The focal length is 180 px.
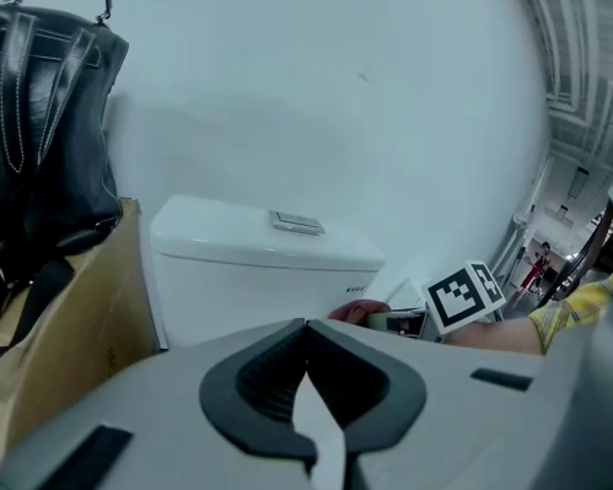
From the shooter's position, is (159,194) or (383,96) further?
(383,96)

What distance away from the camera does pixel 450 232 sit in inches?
30.07

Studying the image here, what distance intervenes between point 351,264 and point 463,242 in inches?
41.44

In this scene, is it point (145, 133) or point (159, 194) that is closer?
point (145, 133)

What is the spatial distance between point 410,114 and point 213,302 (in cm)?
60.6

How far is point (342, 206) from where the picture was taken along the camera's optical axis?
0.47 m

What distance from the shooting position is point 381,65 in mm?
301

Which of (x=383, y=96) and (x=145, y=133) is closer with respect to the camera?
(x=145, y=133)

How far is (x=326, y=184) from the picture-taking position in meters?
0.42

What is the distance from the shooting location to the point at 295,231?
262 millimetres

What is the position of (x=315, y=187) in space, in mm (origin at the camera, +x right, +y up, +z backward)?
(20, 134, -415)

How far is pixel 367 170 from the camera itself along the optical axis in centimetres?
43.8

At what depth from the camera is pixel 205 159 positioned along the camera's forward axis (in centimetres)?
30.5

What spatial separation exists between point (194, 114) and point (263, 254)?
11.40 inches

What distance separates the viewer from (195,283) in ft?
0.66

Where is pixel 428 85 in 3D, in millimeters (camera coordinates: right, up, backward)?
(342, 440, -355)

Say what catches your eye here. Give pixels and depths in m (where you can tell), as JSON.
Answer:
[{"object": "black backpack", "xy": [25, 152]}, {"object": "tank", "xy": [265, 272], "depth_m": 0.224}]

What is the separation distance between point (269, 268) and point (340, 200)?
1.005 feet
